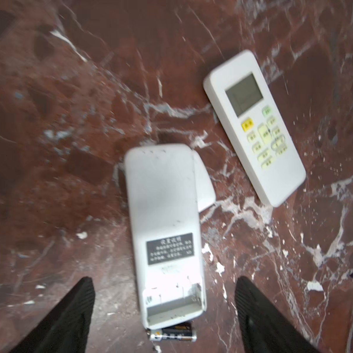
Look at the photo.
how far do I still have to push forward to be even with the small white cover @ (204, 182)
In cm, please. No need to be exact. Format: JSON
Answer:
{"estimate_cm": 10}
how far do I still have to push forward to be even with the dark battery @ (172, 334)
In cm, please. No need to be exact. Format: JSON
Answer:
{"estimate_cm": 3}
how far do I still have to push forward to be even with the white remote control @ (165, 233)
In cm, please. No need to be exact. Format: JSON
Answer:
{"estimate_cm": 6}
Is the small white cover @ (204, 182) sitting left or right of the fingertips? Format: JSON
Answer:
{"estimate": "right"}
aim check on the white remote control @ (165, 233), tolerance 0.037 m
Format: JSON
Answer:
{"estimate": true}
